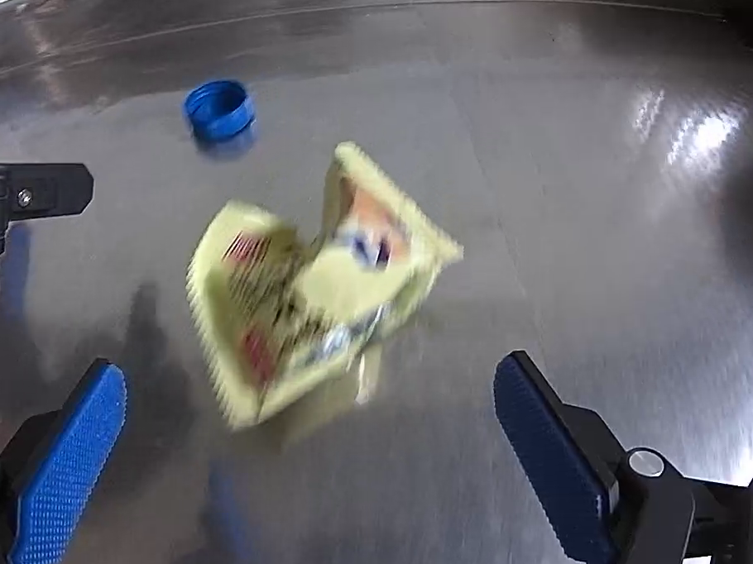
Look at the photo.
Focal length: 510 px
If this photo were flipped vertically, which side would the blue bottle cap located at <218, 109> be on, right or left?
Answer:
left
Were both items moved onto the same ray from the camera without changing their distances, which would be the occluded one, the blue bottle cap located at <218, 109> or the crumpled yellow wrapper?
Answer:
the blue bottle cap
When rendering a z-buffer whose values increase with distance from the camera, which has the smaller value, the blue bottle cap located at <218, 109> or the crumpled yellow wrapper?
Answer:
the crumpled yellow wrapper
